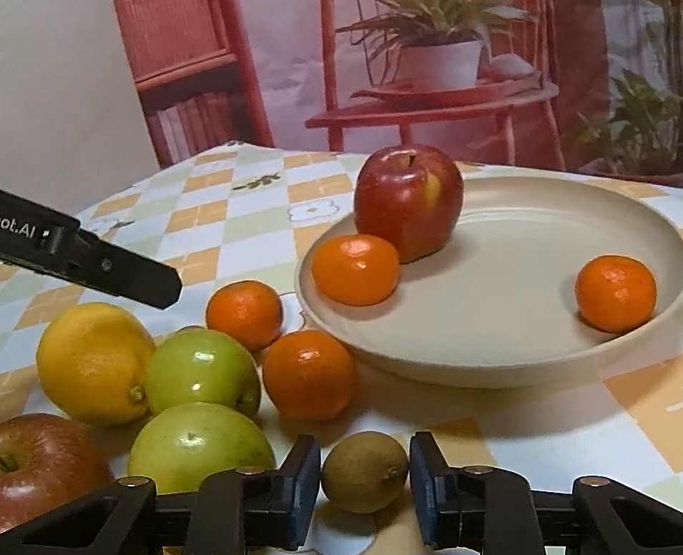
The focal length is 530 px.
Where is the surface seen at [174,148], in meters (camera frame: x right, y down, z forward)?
(-0.297, -0.232, 0.903)

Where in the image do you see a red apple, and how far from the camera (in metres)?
(21, 476), 0.133 metres

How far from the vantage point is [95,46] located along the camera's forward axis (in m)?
1.08

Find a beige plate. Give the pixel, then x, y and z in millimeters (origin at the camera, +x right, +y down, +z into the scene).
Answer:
(533, 372), at (66, 32, 173)

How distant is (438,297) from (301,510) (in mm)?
178

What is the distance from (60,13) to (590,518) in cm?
137.3

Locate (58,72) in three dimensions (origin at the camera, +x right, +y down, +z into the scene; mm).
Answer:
(-685, -507, 1098)

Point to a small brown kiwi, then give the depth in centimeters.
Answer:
(365, 469), 13.3 centimeters

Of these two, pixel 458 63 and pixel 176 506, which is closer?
pixel 176 506

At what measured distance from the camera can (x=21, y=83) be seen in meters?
1.09

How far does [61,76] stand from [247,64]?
0.59m

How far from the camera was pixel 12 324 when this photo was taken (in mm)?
353

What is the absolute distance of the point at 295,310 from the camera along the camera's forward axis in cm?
28.8

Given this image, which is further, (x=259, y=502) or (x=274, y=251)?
(x=274, y=251)

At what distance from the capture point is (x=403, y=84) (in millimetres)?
885

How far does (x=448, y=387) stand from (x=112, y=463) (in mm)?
146

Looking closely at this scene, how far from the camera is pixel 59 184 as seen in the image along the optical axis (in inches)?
48.24

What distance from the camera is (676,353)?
19.5 cm

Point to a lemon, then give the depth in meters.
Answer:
[94, 362], 0.202 meters

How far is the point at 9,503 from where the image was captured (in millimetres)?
124

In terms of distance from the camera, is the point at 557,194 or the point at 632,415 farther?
the point at 557,194
